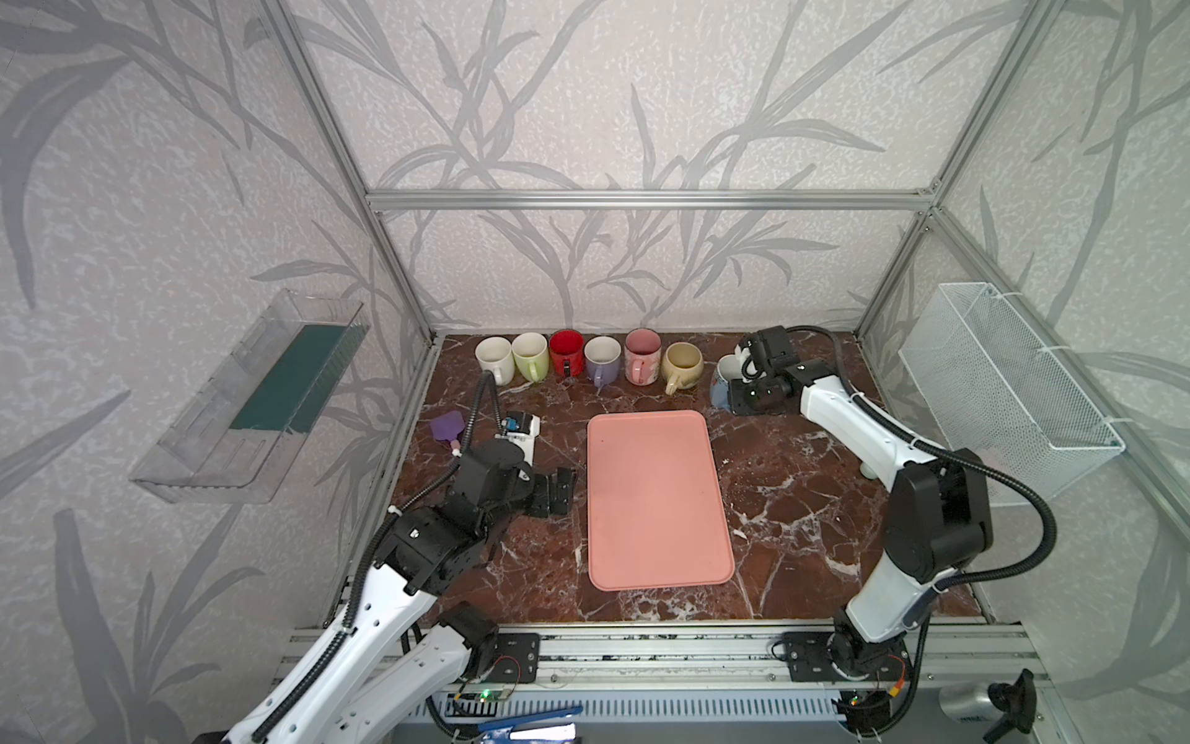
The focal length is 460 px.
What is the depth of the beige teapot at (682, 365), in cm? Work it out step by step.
Real size: about 11.5 cm
Opposite edges: (682, 341), (682, 389)
Apparent size = 389 - 341 = 48 px
Depth = focal length * real size / apparent size = 460 * 11.5 / 48 = 110.2 cm
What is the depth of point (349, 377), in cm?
95.0
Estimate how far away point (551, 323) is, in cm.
126.4
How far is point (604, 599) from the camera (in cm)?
81.6
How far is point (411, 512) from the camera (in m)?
0.511
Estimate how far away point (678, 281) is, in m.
1.166
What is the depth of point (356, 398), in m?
0.969
